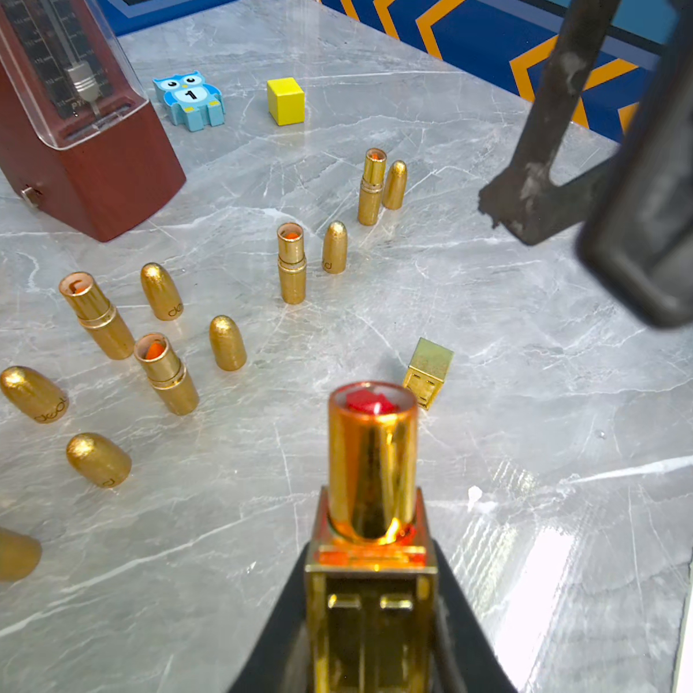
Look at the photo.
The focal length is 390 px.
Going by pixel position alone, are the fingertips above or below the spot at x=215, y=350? Below.
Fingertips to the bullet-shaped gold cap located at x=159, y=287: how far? 21.9 cm.
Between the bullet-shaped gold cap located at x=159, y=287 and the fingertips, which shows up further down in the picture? The fingertips.
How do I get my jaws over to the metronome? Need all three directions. Left 19.6 cm, then up 9.3 cm, then forward 22.0 cm.
